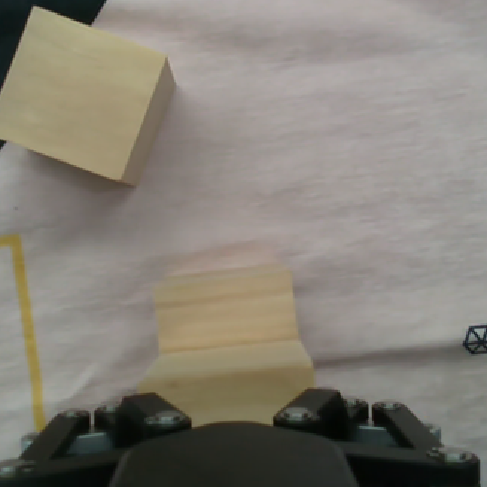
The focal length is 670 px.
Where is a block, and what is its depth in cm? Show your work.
Pixel: (88, 85)
Edge pixels: (61, 160), (108, 32)
Size in pixels = sqrt((108 - 61)^2 + (160 - 32)^2) = 136 px
Real size: about 5.8 cm
Depth = focal length * real size / size in pixels = 670 * 5.8 / 136 = 28.6 cm
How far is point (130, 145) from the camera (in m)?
0.29
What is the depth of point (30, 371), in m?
0.34
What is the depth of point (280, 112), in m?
0.35
